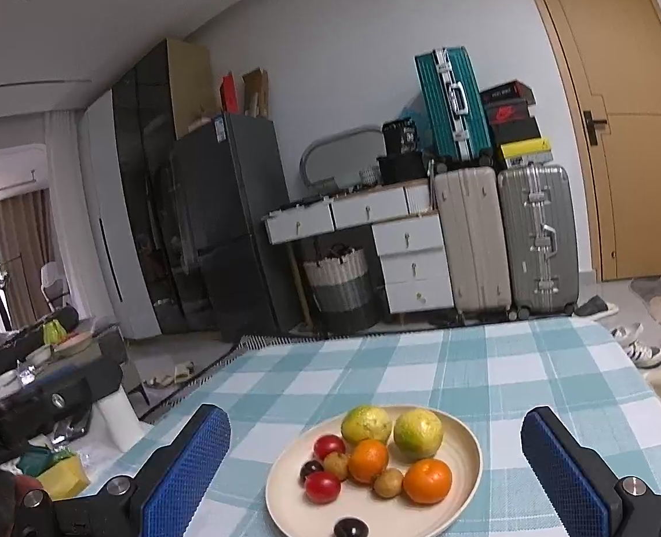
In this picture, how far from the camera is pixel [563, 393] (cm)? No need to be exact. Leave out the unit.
34
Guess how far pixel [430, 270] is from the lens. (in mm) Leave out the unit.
1826
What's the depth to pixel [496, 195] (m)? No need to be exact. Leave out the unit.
1.58
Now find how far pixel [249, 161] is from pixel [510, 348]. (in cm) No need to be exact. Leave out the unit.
207
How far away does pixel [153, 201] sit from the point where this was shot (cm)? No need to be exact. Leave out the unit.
270
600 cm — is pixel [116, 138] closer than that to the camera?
Yes
